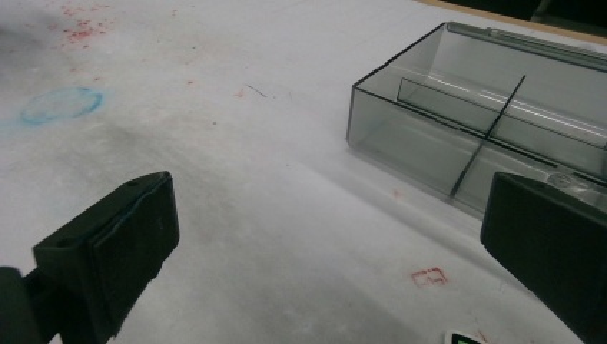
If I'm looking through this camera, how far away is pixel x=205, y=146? It's 0.183 m away.
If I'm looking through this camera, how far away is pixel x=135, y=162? It's 0.173 m away.
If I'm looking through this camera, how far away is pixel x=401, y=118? It's 0.140 m away.
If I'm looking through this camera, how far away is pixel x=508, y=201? It's 0.079 m away.
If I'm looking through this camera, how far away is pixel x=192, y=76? It's 0.243 m away.
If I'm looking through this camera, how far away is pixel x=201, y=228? It's 0.142 m away.
